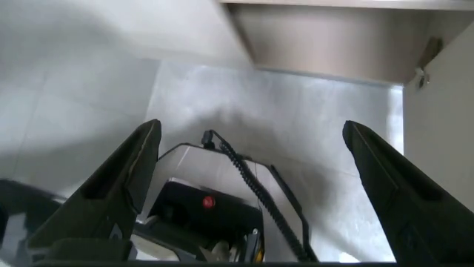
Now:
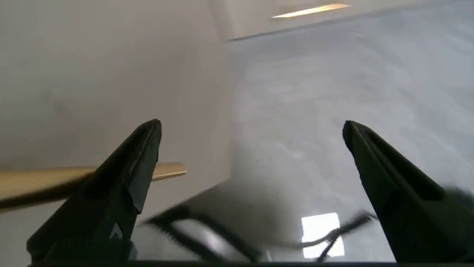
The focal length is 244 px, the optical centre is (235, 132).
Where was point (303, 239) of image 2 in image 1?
out of view
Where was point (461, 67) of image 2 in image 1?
out of view
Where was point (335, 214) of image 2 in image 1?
out of view
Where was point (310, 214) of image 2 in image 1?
out of view
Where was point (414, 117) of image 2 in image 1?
out of view
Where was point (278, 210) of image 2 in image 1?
out of view
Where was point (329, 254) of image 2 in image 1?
out of view
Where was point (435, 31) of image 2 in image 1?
out of view
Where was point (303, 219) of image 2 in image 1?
out of view
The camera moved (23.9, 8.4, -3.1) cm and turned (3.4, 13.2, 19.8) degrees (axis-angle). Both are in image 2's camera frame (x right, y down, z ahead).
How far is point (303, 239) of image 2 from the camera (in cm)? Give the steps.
Same point in image 1: out of view, so can't triangulate
Depth: about 70.5 cm
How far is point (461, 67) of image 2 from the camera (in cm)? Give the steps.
Same point in image 1: out of view, so can't triangulate
Depth: about 69.1 cm
